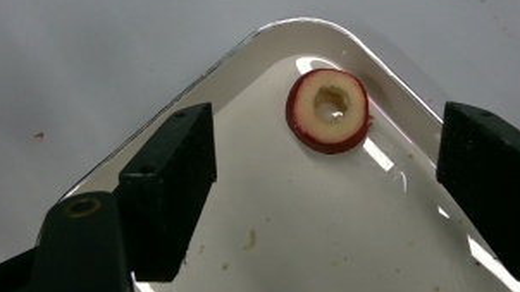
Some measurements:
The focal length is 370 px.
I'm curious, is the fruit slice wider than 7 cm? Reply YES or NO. NO
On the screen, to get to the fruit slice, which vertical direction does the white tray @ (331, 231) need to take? up
